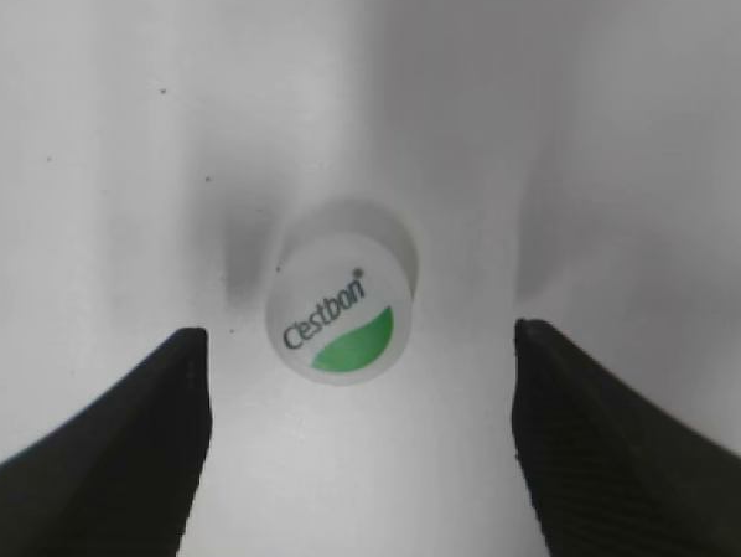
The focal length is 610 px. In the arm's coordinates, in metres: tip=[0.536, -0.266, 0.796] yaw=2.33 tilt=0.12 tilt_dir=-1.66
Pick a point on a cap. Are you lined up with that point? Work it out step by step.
Cap: pixel (341, 308)
Spot straight below the gripper: (361, 373)
Error right in the image ~ -0.004 m
Error up in the image ~ 0.015 m
Image right, in the arm's axes = (cos(yaw), sin(yaw)) = (cos(2.33), sin(2.33)) = (-0.688, 0.725)
Image up, in the arm's axes = (-sin(yaw), cos(yaw)) = (-0.725, -0.688)
Move = error right * image right + error up * image up = -0.004 * (-0.688, 0.725) + 0.015 * (-0.725, -0.688) = (-0.008, -0.013) m
Target = tip + move = (0.536, -0.266) + (-0.008, -0.013) = (0.528, -0.279) m
Length of the move = sqrt((-0.008)**2 + (-0.013)**2) = 0.015 m
Lined up (within 0.02 m)? 0.015 < 0.02, so yes
